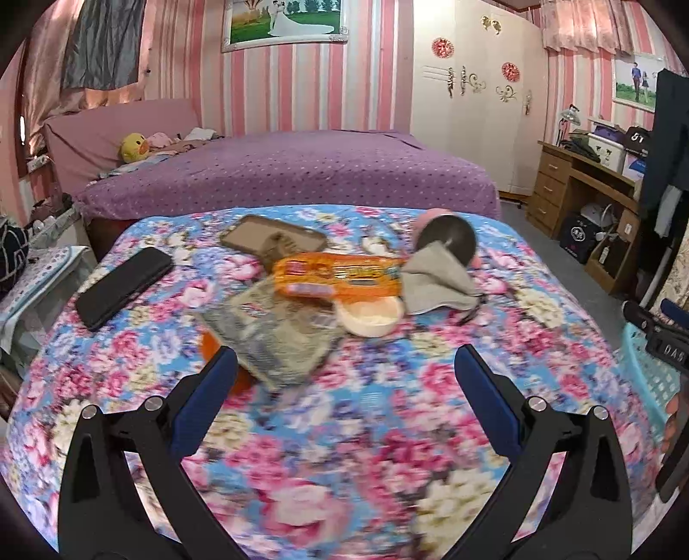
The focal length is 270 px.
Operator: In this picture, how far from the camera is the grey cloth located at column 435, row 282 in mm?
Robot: 257 millimeters
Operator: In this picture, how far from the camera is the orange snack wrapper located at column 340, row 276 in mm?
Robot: 258 millimeters
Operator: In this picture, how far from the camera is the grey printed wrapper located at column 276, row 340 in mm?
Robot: 197 millimeters
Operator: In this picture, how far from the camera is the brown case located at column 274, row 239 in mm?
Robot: 279 millimeters
